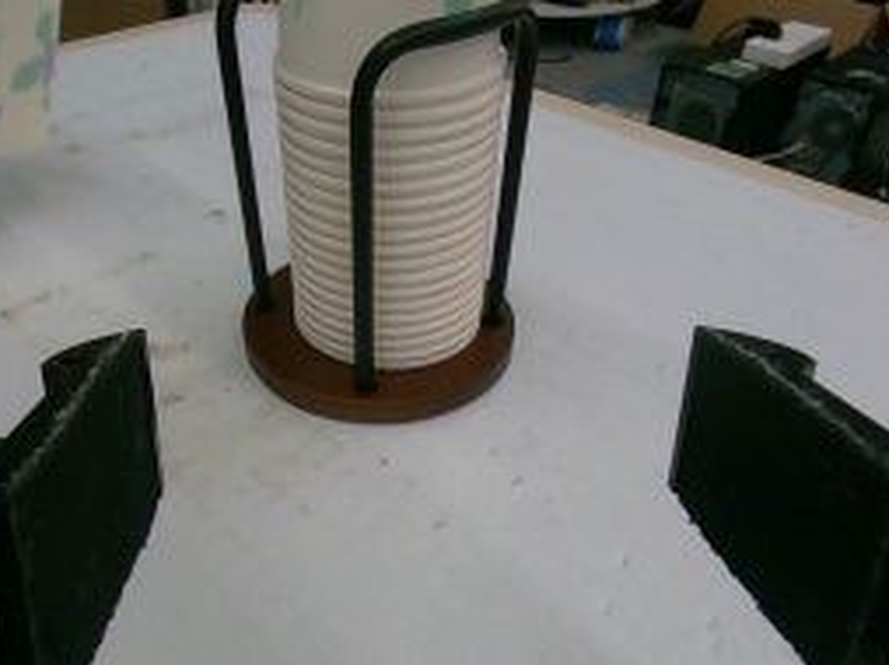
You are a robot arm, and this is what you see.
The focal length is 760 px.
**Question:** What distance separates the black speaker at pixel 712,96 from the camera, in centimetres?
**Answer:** It's 144.6 cm away.

